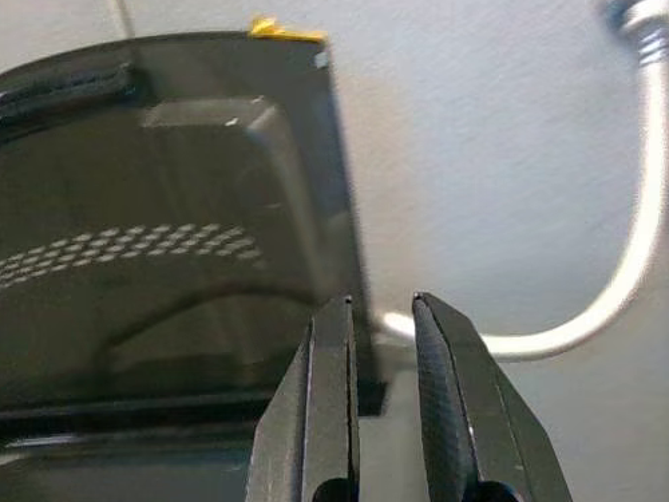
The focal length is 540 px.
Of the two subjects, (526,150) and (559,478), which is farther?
(526,150)

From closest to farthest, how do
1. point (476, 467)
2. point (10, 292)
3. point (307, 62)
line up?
point (476, 467) < point (307, 62) < point (10, 292)

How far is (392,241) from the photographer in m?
0.53

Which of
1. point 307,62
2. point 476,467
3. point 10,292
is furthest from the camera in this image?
point 10,292

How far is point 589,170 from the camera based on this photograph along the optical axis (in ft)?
1.58

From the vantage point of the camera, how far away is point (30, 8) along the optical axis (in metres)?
0.57

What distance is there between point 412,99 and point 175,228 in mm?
253

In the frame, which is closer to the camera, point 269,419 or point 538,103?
point 269,419

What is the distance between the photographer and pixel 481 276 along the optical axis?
0.52 m

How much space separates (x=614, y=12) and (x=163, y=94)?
1.231ft

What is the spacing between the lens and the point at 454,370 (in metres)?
0.08

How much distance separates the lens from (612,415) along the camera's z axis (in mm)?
516

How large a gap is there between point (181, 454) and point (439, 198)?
1.031 ft

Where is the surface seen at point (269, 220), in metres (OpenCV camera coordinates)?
(-0.045, -0.022, 0.375)

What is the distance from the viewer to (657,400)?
506mm

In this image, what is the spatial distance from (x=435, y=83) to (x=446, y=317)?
1.441ft

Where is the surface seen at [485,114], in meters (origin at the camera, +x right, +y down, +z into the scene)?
(0.138, -0.126, 0.494)

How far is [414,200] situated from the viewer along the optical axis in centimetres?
52.0

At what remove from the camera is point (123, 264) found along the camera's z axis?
1.366 ft

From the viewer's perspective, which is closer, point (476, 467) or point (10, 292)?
point (476, 467)

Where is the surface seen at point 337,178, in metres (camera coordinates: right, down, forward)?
(0.002, -0.048, 0.357)

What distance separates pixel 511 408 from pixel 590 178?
460 mm

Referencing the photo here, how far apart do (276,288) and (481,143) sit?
246 millimetres
